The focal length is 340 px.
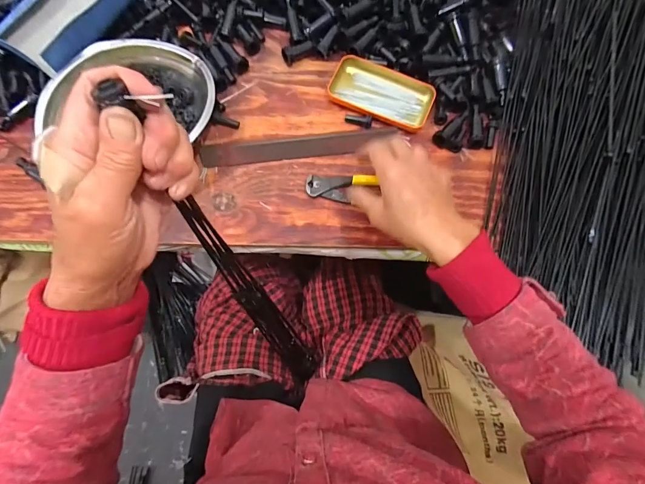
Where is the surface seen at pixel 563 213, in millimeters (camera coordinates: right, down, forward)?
(310, -37, 440)

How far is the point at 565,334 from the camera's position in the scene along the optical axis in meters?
0.287

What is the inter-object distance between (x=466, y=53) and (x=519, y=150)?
6.46 inches

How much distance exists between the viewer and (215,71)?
485mm

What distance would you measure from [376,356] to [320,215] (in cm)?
25.6

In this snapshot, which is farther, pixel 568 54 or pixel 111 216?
pixel 568 54

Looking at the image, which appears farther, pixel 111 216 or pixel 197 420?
pixel 197 420

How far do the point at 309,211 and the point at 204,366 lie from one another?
1.094 ft

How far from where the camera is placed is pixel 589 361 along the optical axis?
285 millimetres

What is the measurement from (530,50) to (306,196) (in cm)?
40.2

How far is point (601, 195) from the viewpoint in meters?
0.440

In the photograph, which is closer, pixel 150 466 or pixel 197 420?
pixel 197 420

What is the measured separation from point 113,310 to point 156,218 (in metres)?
0.068

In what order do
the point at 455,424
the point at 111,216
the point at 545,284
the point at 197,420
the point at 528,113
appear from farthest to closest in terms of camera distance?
the point at 455,424 → the point at 197,420 → the point at 528,113 → the point at 545,284 → the point at 111,216

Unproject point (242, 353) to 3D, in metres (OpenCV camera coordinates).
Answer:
(-0.132, 0.183, 0.564)

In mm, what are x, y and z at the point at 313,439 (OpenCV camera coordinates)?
(-8, 178, 309)

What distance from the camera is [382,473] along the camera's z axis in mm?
248

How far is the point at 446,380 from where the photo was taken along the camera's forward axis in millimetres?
887

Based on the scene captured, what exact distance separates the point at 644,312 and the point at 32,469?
641mm

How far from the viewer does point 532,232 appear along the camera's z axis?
439 millimetres

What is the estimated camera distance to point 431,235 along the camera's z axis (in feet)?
0.999

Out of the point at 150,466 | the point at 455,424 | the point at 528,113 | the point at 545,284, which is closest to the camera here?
the point at 545,284

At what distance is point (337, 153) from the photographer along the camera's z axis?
1.551 ft
